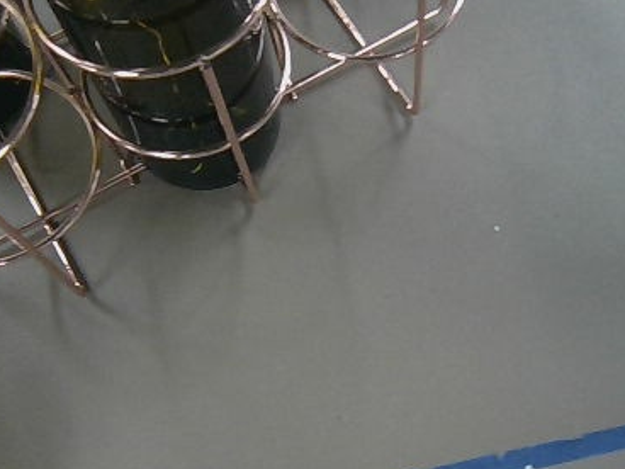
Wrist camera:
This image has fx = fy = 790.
### I'd like the distance from the camera to the spot at (449, 231).
A. 21.7 centimeters
B. 35.7 centimeters
C. 13.2 centimeters
D. 58.6 centimeters
B

### Of the spot at (160, 157) and the spot at (219, 34), which one is farther from the camera?
A. the spot at (219, 34)
B. the spot at (160, 157)
B

### I'd like the distance from the camera to the spot at (174, 99).
A. 44.5 centimeters
B. 30.2 centimeters
B

### So how far away from us is the spot at (556, 211) in this picture?
A. 20.6 centimeters
B. 35.8 centimeters
B

### What's the distance from my viewpoint to the spot at (529, 238)?
A. 67.9 centimeters
B. 18.4 centimeters
C. 35.4 centimeters
C

### From this vantage point, how far off is the spot at (493, 332)?
A. 52.3 centimeters
B. 33.8 centimeters
B

